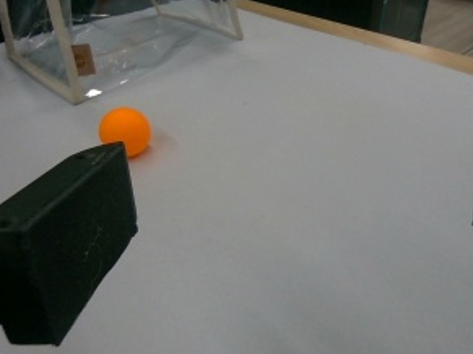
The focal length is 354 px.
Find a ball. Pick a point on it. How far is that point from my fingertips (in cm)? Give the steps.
Where the fingertips would meet: pixel (306, 187), depth ≈ 11.2 cm
Ball: pixel (126, 130), depth ≈ 27.6 cm
Forward = object depth - fingertip depth = 27.6 - 11.2 = 16.4 cm
Right of the fingertips ≈ -12.9 cm
Down from the fingertips ≈ -3.3 cm
Distance = sqrt(forward^2 + right^2 + down^2) = sqrt(16.4^2 + (-12.9)^2 + (-3.3)^2) = 21.1 cm
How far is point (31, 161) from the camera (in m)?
0.295
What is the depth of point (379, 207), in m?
0.244
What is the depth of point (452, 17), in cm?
287.5
